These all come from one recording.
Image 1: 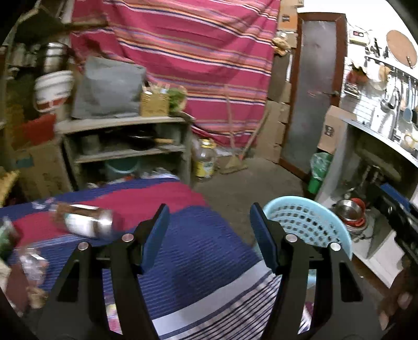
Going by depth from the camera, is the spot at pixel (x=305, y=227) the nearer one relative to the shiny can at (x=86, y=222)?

No.

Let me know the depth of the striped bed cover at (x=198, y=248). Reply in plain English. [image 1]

It's roughly 0.243 m from the lens.

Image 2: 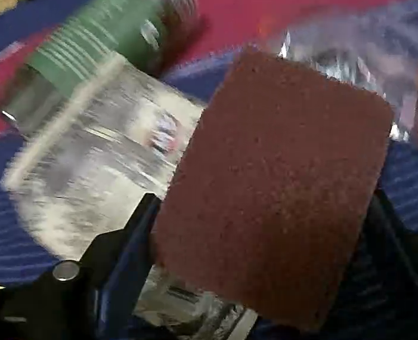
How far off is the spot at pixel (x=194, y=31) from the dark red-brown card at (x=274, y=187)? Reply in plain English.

It's about 0.152 m.

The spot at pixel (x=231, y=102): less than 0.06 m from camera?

No.

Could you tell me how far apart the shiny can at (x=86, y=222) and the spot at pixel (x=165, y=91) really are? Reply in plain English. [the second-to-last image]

I'd say 0.826 m.

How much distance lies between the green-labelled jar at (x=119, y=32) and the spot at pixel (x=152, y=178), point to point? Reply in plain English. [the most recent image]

Straight line: 0.084 m.

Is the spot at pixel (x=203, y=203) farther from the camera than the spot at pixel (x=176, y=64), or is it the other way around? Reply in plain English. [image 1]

My answer is the spot at pixel (x=176, y=64).

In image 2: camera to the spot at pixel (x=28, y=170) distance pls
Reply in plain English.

Close to 0.146 m.

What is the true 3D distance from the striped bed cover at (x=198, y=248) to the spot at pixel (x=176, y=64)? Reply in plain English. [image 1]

I get 1.221 m.

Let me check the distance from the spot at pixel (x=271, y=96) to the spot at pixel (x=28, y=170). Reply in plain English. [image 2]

Around 0.106 m.

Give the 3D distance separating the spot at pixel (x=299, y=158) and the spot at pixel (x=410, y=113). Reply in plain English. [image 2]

I'd say 0.076 m.

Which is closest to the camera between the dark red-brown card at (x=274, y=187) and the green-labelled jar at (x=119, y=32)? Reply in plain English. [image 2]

It's the dark red-brown card.

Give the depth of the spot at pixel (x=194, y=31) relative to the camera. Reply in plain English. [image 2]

Somewhere near 0.230 m.

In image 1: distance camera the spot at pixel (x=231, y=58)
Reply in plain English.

It's 1.199 m away.

